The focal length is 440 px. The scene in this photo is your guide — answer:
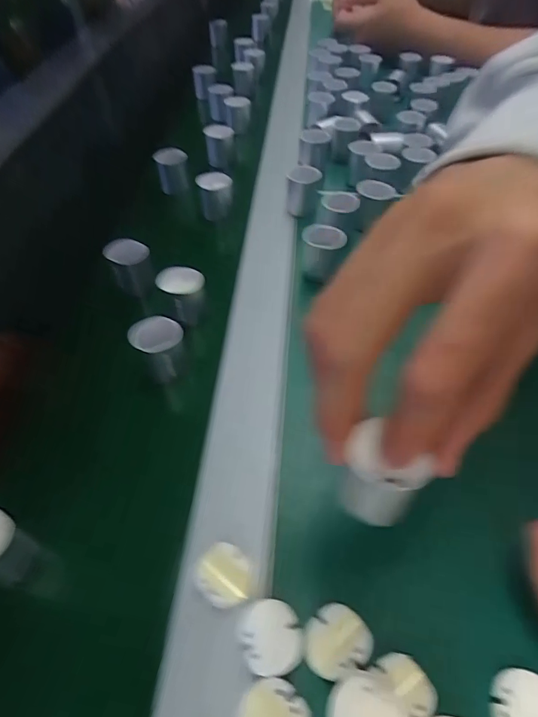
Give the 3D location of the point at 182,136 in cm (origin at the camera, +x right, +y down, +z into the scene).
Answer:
(-27.5, -71.5, 142.5)

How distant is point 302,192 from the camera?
0.395 metres

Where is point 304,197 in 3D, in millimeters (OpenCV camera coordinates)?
(33, -148, 399)

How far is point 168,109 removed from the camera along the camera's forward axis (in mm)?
1367

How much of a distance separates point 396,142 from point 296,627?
1.497ft

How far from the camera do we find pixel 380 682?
18.3cm

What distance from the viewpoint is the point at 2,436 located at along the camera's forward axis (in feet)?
0.962

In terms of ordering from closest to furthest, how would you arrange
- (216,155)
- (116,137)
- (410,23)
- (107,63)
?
(216,155)
(410,23)
(107,63)
(116,137)

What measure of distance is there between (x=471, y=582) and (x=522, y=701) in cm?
4.7

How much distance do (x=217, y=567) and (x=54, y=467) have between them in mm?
152

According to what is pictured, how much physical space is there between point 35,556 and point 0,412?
0.344 ft

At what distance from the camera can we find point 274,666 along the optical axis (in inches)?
7.30

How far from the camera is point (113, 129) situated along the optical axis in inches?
55.85

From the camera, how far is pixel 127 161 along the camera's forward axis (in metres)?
1.475

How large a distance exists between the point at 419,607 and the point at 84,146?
5.278ft

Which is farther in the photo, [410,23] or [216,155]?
[410,23]

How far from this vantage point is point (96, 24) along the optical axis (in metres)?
1.353

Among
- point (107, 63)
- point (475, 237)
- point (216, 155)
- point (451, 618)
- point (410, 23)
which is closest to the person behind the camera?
point (475, 237)

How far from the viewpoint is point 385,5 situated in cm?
62.6

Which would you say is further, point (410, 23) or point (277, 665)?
point (410, 23)

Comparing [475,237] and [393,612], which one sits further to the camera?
[393,612]

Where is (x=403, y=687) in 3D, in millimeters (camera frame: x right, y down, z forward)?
(56, 137, 181)

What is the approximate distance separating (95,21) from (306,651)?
1.707 m
